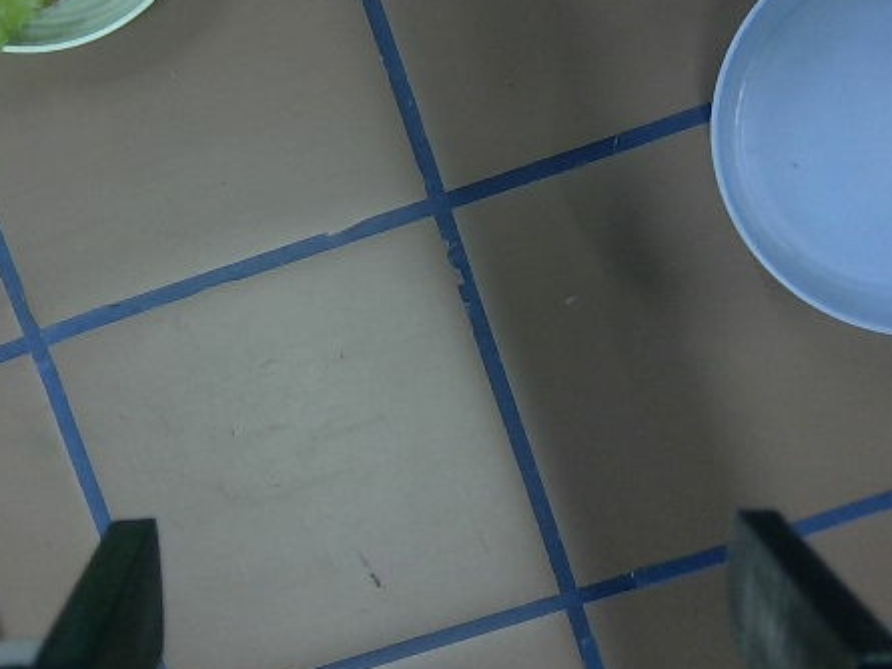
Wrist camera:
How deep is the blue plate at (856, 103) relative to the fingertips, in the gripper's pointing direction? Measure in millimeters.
approx. 344 mm
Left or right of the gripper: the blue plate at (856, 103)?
right
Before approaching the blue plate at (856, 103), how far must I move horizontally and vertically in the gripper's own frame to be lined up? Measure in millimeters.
245 mm right / 72 mm up
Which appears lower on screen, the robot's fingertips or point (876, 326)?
the robot's fingertips
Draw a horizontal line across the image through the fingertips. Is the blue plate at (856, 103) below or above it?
above
